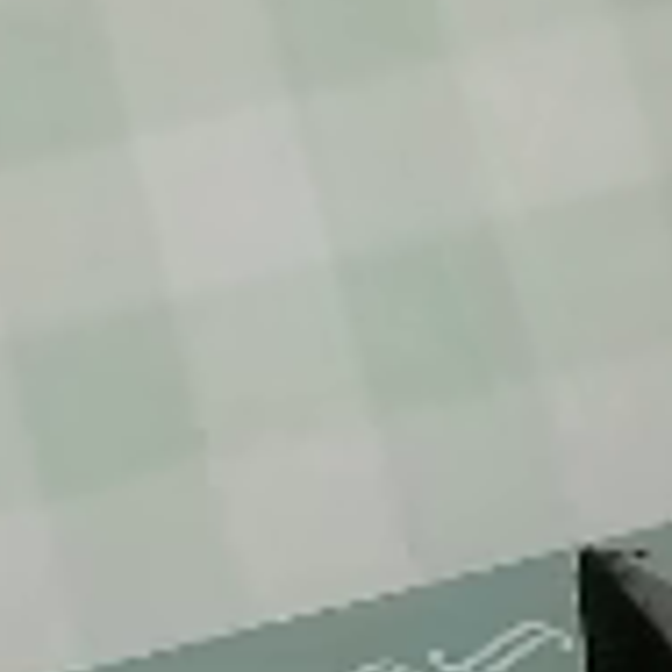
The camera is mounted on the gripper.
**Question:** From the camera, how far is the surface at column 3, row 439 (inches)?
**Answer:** 15.5 in.

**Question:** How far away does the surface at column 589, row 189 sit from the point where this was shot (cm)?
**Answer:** 40.6 cm.

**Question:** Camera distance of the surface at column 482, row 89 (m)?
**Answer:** 0.407 m.

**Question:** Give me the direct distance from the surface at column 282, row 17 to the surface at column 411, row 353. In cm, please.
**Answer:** 8.5 cm.

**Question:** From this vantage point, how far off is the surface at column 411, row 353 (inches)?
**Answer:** 15.8 in.

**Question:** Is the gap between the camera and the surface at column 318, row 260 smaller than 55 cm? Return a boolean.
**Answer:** True

